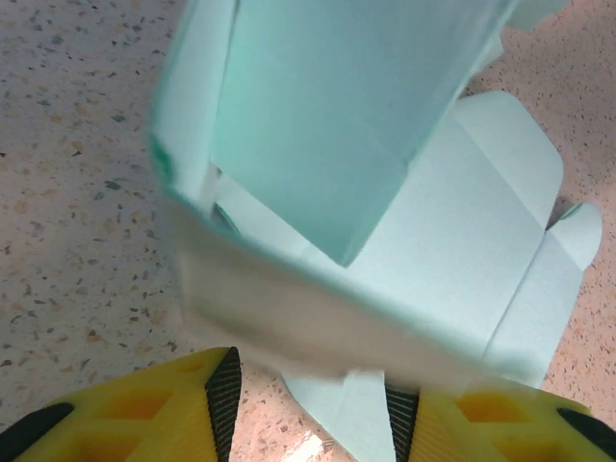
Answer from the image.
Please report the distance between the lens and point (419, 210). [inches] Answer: 7.5
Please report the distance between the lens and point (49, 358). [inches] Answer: 4.5
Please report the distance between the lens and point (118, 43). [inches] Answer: 5.7
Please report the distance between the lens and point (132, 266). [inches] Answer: 5.1
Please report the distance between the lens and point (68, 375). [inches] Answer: 4.6
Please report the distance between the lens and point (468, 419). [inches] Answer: 2.6
